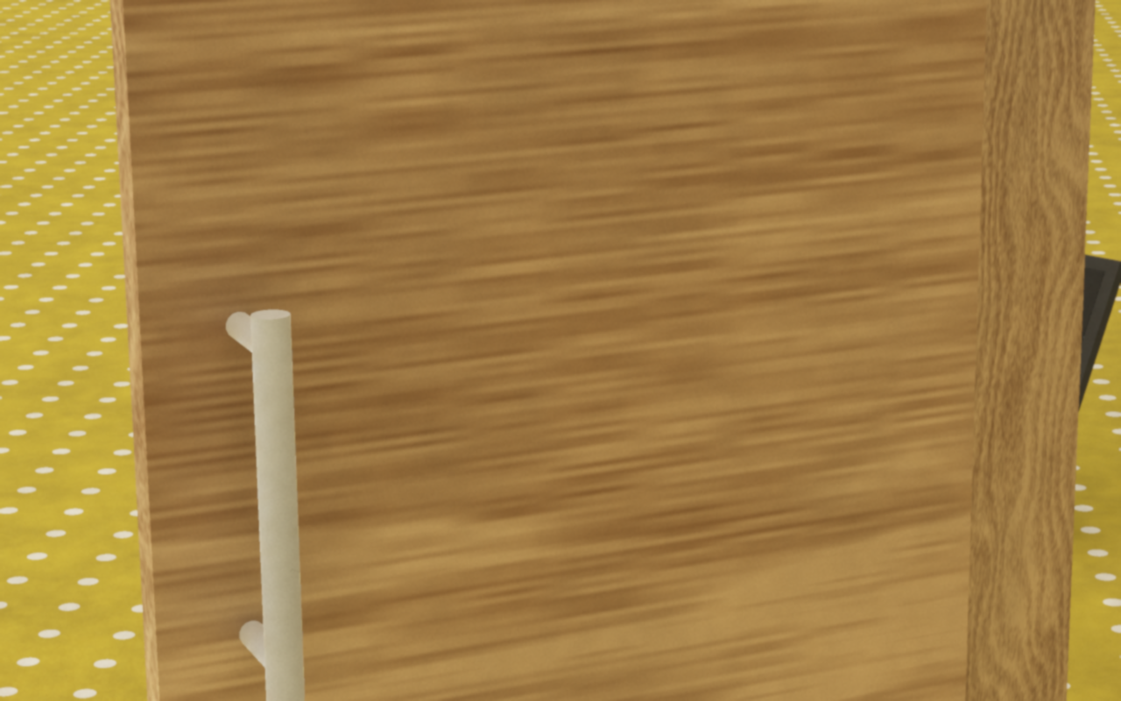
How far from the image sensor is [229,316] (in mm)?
768

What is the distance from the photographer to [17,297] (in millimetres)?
2471

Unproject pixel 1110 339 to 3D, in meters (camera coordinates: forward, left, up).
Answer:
(2.286, -0.468, 0.009)

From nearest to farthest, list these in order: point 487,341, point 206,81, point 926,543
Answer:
point 206,81, point 487,341, point 926,543

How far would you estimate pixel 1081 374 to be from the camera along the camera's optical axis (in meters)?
1.76

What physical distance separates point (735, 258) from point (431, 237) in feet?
0.33

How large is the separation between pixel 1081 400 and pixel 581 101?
1.02 metres

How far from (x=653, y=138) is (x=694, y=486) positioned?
0.371 ft

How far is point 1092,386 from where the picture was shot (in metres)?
2.15

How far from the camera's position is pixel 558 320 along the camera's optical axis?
812 millimetres

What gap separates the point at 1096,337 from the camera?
1.76m

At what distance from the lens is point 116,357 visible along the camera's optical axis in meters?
2.26

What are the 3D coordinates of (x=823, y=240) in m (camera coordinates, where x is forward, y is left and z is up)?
(0.843, -0.083, 0.034)

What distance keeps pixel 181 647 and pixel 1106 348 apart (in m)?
1.58

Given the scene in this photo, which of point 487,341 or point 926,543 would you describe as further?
point 926,543

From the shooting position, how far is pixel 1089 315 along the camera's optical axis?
5.796ft

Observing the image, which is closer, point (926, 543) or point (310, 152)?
point (310, 152)

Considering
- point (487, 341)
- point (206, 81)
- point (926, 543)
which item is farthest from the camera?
point (926, 543)

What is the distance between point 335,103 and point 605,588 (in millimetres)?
180

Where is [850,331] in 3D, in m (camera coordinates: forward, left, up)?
(0.855, -0.092, 0.006)

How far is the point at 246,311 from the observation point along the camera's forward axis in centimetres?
77.0

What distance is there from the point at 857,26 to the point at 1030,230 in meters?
0.15
